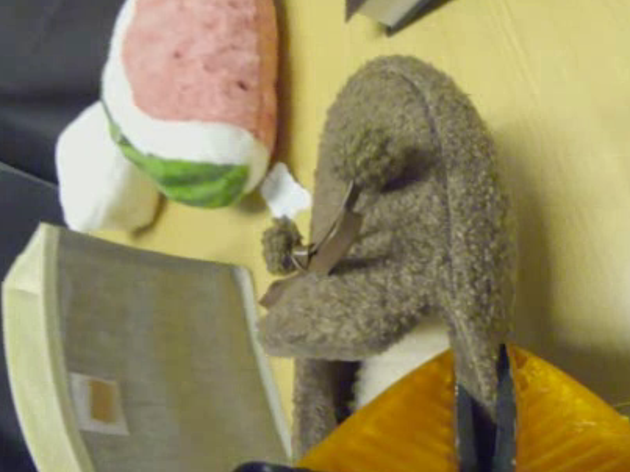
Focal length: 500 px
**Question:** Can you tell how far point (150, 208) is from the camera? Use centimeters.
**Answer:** Around 54.2cm.

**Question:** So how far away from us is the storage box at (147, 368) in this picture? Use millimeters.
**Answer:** The camera is 307mm from the storage box at (147, 368).

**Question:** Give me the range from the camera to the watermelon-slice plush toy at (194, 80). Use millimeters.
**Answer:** That's 350mm.

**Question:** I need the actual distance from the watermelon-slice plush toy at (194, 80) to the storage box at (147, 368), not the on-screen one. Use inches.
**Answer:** Close to 9.0in.

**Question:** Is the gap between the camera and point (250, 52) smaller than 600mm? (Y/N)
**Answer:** Y

